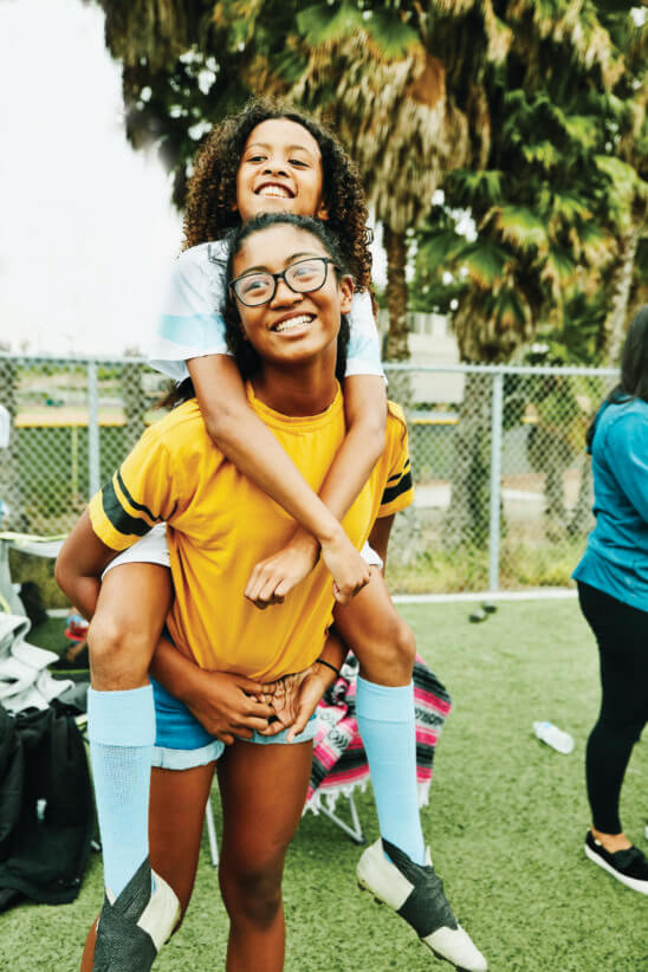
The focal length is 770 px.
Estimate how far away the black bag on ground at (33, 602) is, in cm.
562.5
